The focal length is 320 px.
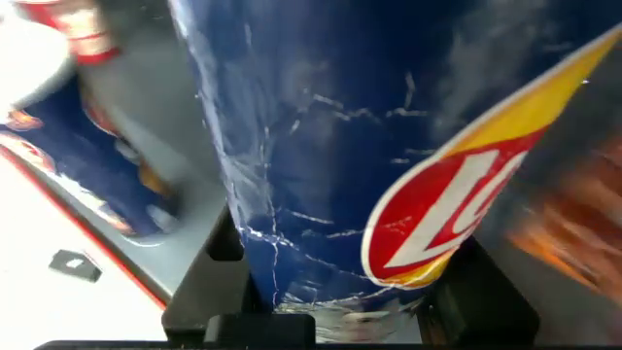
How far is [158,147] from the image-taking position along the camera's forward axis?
429 millimetres

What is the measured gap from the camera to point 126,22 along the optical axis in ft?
1.923

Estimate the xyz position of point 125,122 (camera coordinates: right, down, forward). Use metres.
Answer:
(-0.270, -0.076, 0.461)

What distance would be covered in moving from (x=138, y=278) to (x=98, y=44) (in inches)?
14.89

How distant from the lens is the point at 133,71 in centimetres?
52.8

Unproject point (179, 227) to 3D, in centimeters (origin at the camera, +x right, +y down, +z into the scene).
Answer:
(-14.8, 6.1, 35.7)

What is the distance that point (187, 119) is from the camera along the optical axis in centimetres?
46.0

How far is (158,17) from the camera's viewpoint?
0.538m

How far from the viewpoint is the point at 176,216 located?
366 millimetres

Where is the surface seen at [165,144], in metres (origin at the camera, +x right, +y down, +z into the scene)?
(-0.197, -0.041, 0.431)

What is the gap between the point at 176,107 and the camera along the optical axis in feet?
1.557

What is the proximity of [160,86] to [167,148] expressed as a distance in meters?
0.141

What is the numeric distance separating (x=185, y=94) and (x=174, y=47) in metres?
0.124

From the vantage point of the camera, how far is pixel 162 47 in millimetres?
550

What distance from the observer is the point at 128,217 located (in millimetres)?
300

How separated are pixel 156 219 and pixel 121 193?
56 mm

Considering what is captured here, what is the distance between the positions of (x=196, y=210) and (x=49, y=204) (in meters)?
0.182
